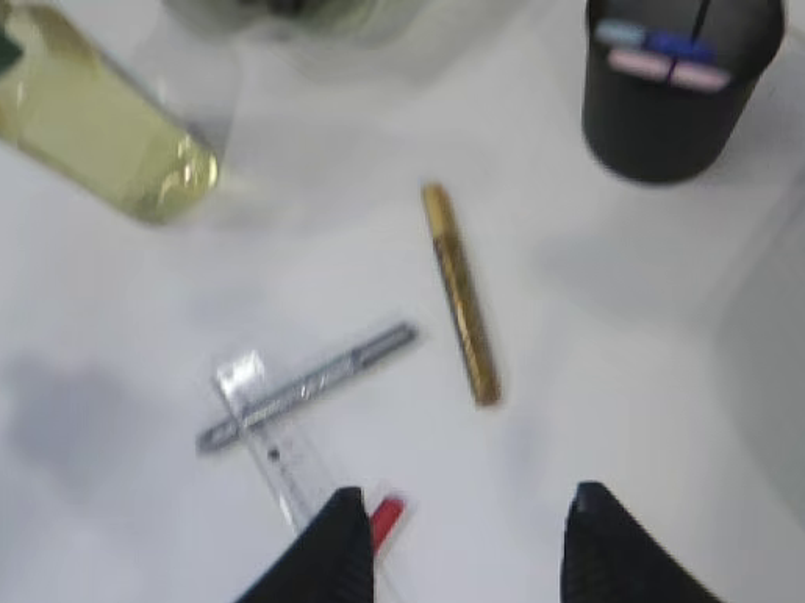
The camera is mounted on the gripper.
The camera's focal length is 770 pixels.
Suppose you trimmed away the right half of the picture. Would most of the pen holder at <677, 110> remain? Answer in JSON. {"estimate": "no"}
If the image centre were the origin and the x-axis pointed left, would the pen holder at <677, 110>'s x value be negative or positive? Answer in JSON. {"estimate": "negative"}
